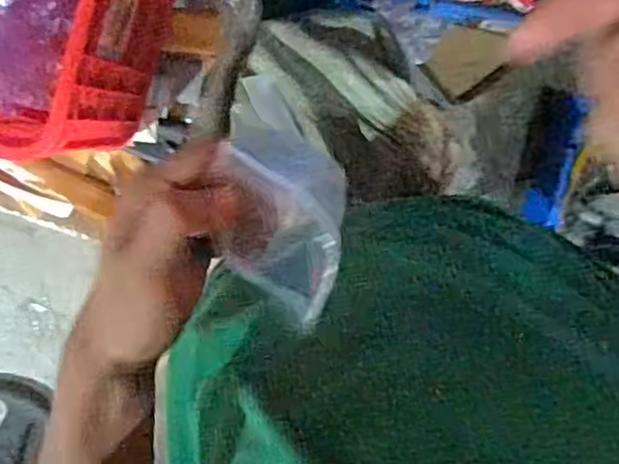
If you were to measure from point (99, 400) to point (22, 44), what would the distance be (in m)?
0.63

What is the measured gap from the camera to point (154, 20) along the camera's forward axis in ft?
2.99

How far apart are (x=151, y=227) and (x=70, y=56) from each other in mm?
436

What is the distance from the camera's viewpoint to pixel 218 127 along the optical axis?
108.0 centimetres

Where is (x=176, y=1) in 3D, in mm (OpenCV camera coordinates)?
(-189, -327, 935)

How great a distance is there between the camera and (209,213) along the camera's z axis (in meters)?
0.31

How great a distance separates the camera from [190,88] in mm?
1025

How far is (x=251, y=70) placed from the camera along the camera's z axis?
1080mm

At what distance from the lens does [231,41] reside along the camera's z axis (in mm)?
1042

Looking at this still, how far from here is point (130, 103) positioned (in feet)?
3.02

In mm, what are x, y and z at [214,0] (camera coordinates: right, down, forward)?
(-145, -347, 996)

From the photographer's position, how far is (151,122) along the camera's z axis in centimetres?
98.8

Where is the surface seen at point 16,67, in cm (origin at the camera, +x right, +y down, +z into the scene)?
(-37.6, -21.0, 82.1)

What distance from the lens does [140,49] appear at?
2.912 ft

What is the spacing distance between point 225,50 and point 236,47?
21mm
